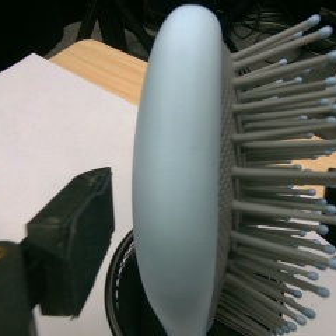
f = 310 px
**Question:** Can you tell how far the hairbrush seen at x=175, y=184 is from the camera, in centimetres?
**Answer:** Somewhere near 5.9 cm.

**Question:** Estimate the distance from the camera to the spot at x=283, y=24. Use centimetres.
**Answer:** Roughly 161.3 cm from the viewpoint.

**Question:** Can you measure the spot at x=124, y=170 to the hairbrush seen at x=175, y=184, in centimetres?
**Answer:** Somewhere around 26.4 cm.

